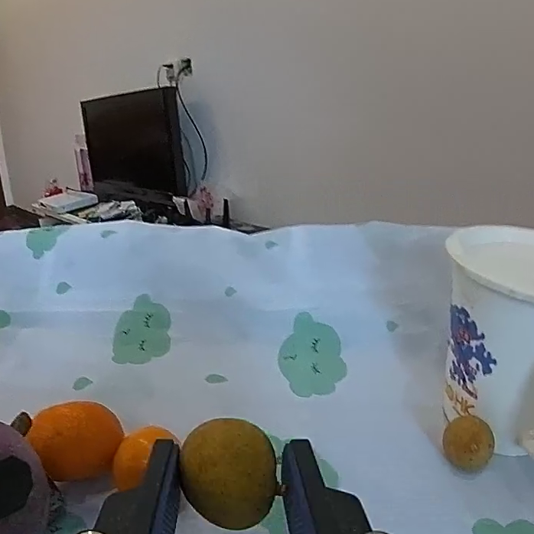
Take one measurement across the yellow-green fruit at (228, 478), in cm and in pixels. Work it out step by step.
Physical span ≈ 2.9 cm
Edges: (223, 417), (234, 530)
Apparent span = √((234 - 223)² + (530 - 417)²) = 114 px
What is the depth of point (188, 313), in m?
0.338
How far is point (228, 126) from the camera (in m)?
1.612
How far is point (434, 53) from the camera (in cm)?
95.7
